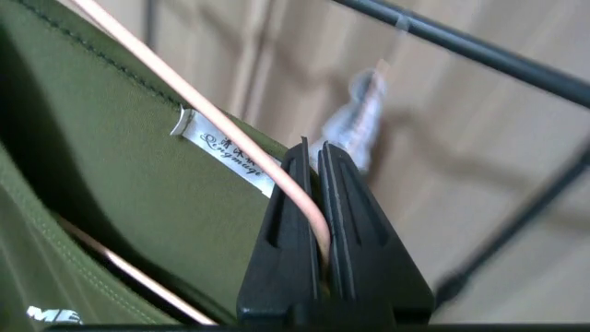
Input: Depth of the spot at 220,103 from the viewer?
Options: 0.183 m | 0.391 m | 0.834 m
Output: 0.834 m
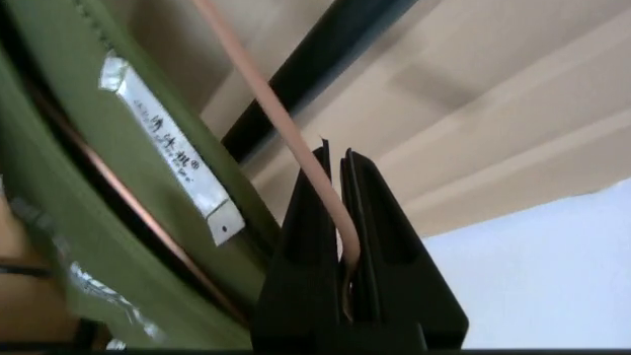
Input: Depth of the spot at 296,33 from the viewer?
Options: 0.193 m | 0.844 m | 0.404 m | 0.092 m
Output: 0.404 m
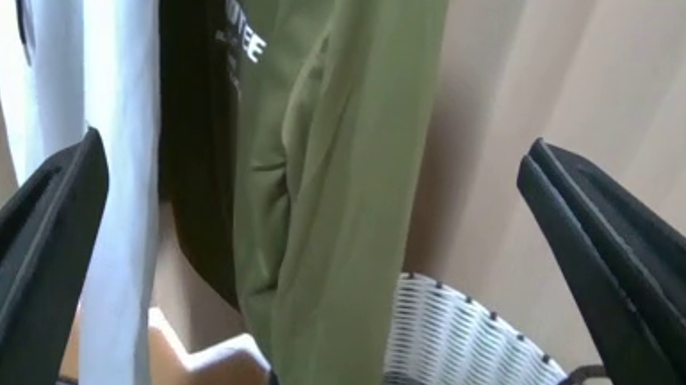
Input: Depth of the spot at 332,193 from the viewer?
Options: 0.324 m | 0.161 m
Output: 0.324 m
